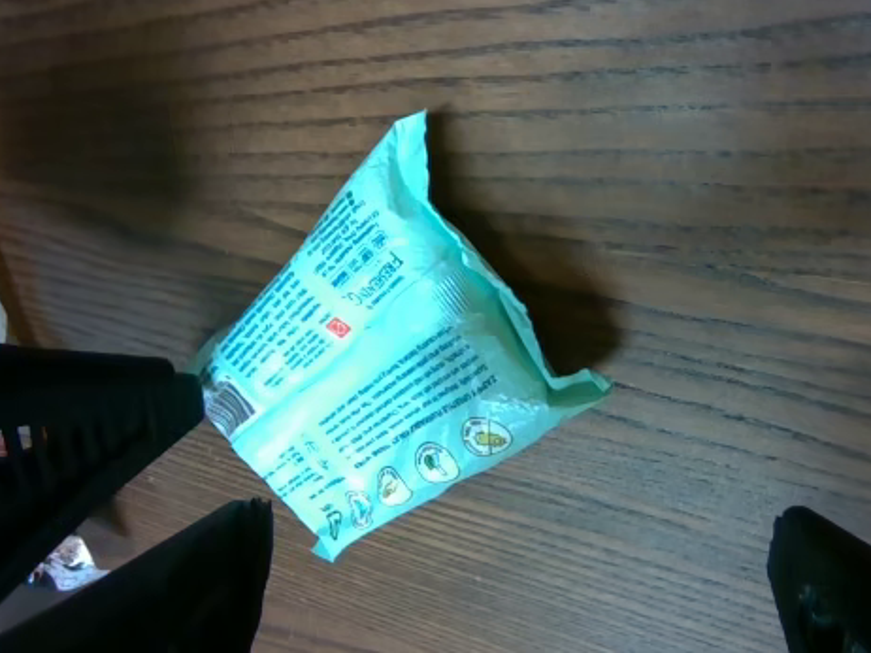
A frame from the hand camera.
If the aim is to nudge the barcode near [230, 410] so it ends up nearer the snack pouch near [381, 382], should the gripper contact the barcode near [230, 410] on its left or right side from the camera's perspective?
Left

For someone opposite the camera, to bring the snack pouch near [381, 382] closer to the barcode near [230, 410], should I say move it to your left or right?
Right

